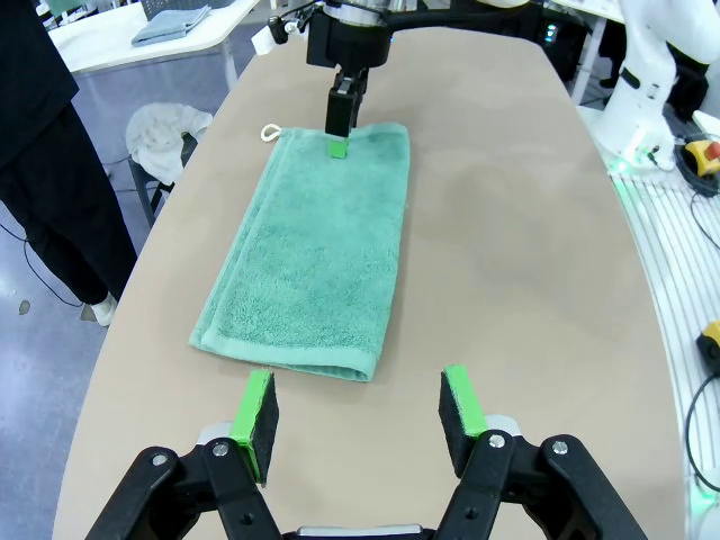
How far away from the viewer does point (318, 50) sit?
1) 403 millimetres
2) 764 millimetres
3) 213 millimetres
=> 1)
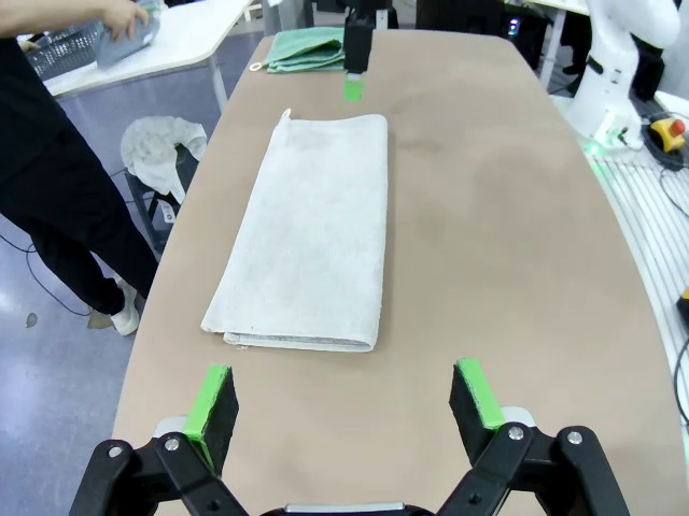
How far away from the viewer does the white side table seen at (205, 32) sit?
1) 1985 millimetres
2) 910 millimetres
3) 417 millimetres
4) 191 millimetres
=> 2)
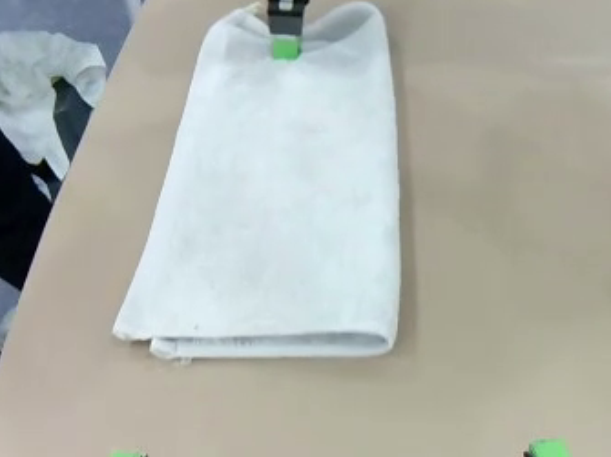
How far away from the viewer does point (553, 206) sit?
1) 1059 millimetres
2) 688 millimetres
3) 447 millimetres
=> 3)
